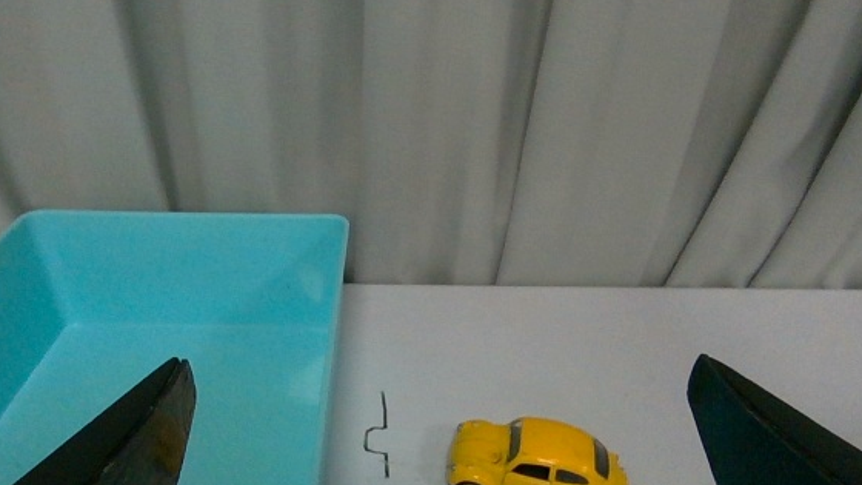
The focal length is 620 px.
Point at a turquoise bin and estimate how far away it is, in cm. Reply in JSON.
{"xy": [80, 301], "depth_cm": 48.5}
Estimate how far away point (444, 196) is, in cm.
50.5
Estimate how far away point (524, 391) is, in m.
0.447
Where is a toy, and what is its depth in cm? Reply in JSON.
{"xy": [533, 462], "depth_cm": 34.7}
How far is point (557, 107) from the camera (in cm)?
44.9
